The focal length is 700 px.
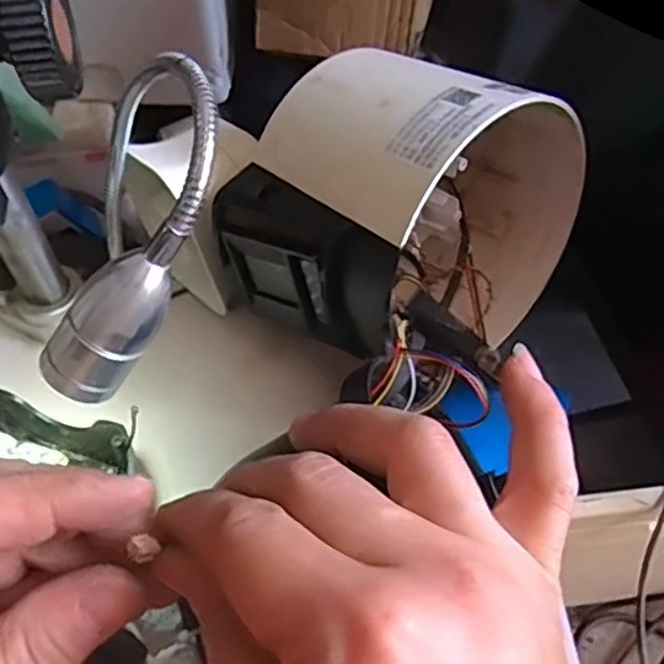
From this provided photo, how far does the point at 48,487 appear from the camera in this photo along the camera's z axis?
0.170 m

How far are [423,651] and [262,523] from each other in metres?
0.046

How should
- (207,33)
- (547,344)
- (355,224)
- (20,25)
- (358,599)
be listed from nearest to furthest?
(358,599) < (20,25) < (355,224) < (547,344) < (207,33)

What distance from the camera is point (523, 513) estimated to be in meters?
0.182

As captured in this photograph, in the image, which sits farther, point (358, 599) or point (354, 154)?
point (354, 154)

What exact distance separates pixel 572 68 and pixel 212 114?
919mm

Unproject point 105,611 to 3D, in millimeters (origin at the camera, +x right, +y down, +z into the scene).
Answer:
(-59, 72, 180)

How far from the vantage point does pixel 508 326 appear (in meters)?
0.378

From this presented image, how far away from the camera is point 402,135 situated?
0.283 metres

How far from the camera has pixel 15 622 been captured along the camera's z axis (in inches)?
6.76

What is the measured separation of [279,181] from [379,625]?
0.740 feet

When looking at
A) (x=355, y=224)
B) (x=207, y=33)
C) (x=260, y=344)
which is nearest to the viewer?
(x=355, y=224)

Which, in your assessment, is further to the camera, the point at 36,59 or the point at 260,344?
the point at 260,344

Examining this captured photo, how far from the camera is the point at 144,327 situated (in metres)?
0.241

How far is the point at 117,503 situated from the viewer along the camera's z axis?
17.5cm

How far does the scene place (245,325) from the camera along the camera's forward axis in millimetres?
403

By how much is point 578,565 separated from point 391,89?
60.8cm

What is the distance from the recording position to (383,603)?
13.7 centimetres

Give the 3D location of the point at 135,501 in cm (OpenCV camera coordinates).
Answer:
(-5.0, 4.3, 17.8)

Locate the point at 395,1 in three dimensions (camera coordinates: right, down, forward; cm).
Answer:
(6.9, -35.7, 75.3)

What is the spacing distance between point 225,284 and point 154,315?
0.151 m

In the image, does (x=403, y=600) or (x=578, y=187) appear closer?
(x=403, y=600)
